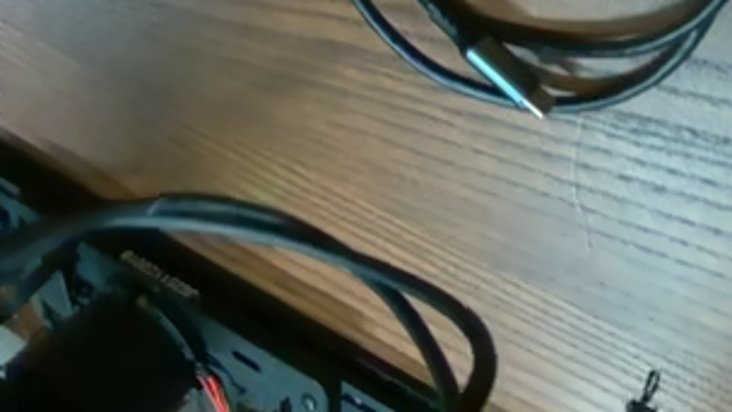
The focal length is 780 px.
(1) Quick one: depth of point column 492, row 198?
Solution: 26.0 cm
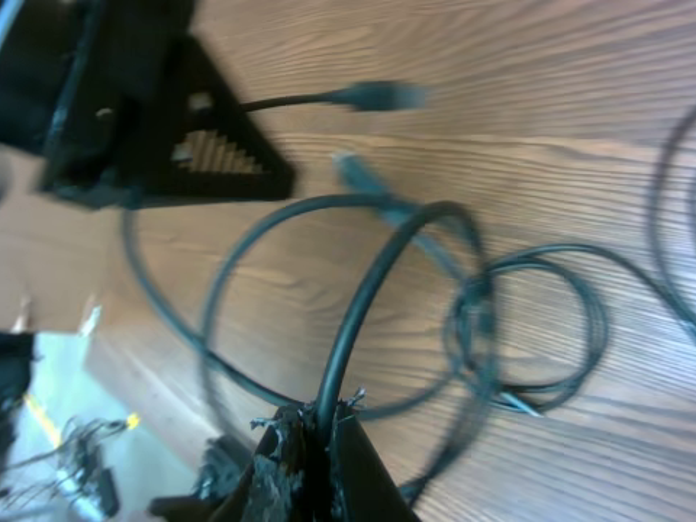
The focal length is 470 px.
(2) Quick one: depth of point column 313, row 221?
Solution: 51.1 cm
